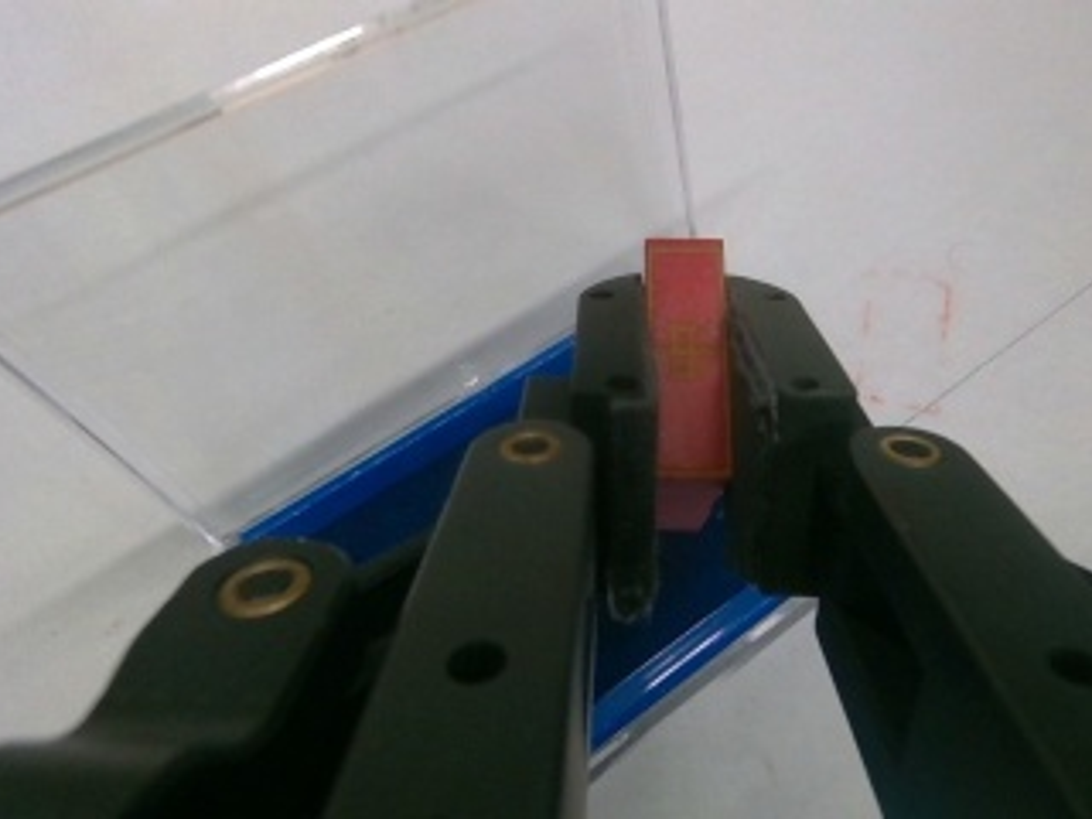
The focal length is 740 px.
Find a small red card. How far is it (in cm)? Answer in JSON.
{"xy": [687, 360], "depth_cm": 10.8}
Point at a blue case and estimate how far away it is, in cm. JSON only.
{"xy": [418, 489], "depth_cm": 17.2}
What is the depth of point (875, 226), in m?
0.22
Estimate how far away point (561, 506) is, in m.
0.07
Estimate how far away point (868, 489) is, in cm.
7.4
